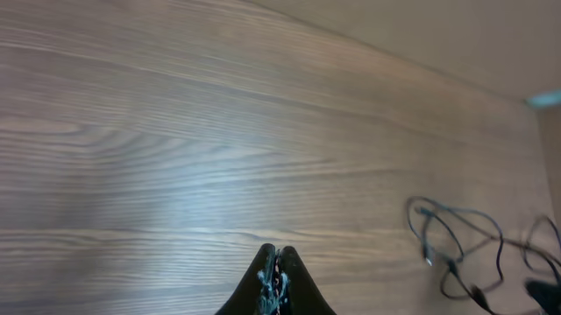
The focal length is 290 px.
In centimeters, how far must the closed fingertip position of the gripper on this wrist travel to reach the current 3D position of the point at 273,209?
33.9

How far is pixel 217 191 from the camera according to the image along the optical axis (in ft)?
1.310

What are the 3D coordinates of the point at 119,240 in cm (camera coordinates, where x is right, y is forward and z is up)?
(-19.3, 33.8, -9.8)

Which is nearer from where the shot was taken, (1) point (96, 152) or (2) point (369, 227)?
(1) point (96, 152)

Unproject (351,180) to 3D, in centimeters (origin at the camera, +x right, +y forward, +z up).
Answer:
(12.3, 50.5, -4.0)

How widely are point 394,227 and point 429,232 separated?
0.095 m

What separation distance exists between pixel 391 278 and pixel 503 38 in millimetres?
522

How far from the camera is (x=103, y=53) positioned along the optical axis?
14.46 inches

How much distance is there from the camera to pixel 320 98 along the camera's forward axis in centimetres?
50.9

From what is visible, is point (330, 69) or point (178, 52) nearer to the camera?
point (178, 52)

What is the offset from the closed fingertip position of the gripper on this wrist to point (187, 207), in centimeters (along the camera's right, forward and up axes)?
(-12.4, 28.2, -3.3)

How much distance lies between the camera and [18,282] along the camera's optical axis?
293mm

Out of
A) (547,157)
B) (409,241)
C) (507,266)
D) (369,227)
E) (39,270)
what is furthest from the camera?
(547,157)

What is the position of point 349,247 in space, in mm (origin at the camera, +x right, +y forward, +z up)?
(114, 477, -150)

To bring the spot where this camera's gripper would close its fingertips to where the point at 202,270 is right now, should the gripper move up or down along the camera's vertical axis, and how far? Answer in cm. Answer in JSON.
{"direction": "down", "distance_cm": 11.4}

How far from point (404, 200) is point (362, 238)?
0.423 ft

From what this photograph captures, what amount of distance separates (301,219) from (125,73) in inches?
12.83

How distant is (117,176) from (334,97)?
371mm

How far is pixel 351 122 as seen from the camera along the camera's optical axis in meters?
0.531

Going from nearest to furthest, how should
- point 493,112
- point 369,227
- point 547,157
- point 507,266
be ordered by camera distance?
point 369,227 → point 507,266 → point 493,112 → point 547,157

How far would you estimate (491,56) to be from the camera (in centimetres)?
62.1

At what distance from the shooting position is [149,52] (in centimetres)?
39.4

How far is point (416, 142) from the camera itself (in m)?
0.599

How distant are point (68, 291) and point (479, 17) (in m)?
0.741

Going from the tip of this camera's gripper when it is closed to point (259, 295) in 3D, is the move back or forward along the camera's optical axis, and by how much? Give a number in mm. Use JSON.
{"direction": "back", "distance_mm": 33}

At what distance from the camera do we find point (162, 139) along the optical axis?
38.0 centimetres

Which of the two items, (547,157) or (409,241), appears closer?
(409,241)
